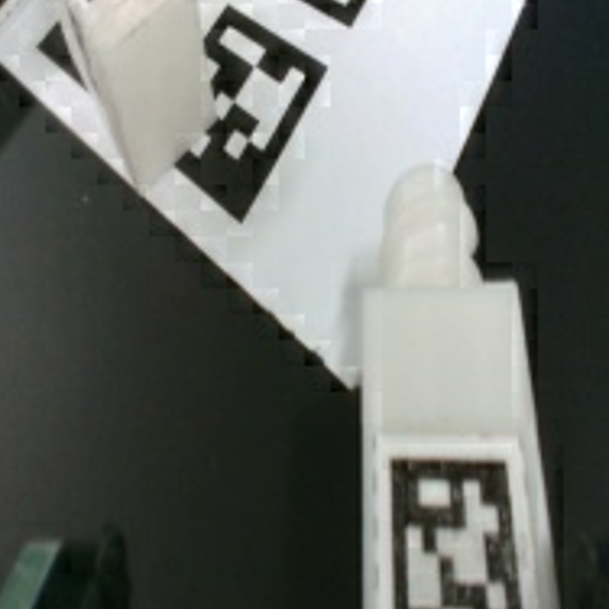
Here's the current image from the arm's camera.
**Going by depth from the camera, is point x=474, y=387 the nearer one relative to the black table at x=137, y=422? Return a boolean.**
true

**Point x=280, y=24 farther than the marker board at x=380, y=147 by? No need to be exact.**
about 3 cm

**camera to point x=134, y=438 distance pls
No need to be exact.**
about 14 cm

